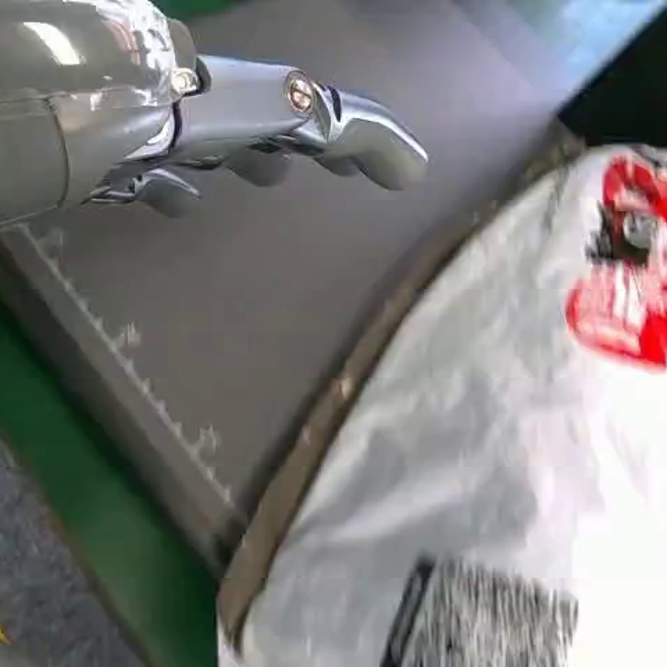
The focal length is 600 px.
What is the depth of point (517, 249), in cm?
23.2
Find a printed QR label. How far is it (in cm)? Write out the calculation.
Location: (478, 619)
Edge pixels: (399, 612), (577, 612)
Span in pixels = 577 - 399 = 178 px
Real span: about 4.2 cm
Depth = focal length * real span / span in pixels = 600 * 4.2 / 178 = 14.2 cm
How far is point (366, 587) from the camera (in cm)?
16.0
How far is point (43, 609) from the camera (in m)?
0.777
